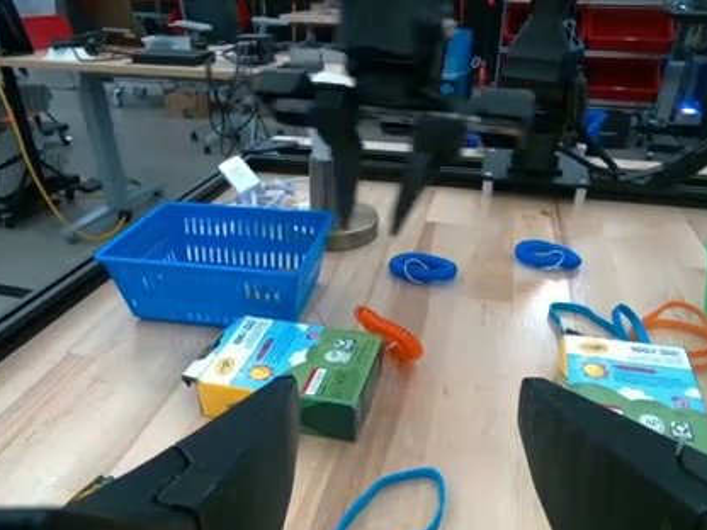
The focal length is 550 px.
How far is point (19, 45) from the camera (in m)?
2.151
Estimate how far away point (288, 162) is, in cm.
72.0
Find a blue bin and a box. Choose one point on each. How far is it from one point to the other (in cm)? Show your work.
Blue bin: pixel (206, 282), depth ≈ 37.9 cm
Box: pixel (265, 349), depth ≈ 34.3 cm
Gap in the image plane ≈ 6.4 cm
Depth gap = 37.9 - 34.3 = 3.6 cm
Total distance = sqrt(gap in the image plane^2 + depth gap^2) = sqrt(6.4^2 + 3.6^2) = 7.3 cm
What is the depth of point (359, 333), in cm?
35.6
